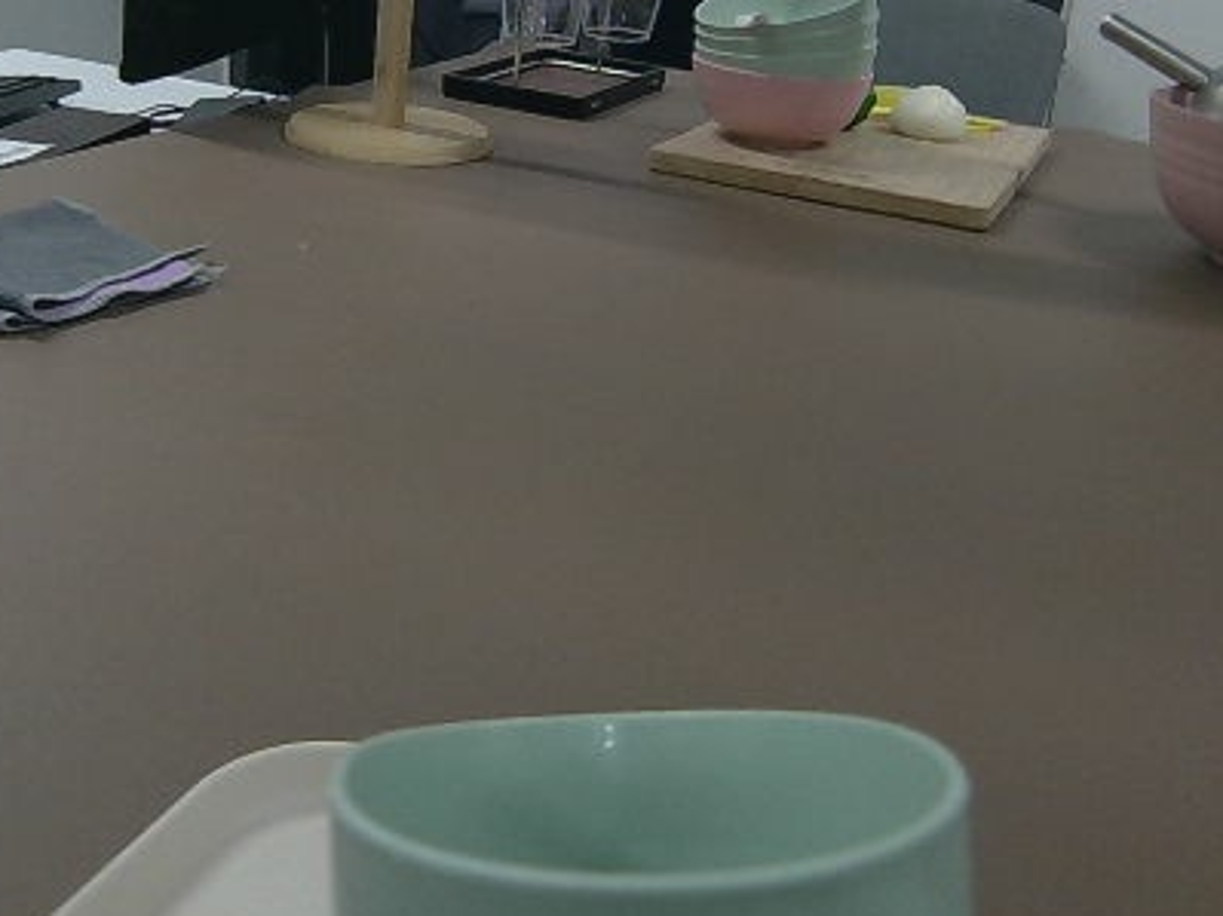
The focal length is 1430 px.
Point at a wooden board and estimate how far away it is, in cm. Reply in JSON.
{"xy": [960, 182], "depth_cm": 99.1}
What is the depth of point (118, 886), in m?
0.30
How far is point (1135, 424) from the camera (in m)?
0.63
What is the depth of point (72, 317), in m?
0.64
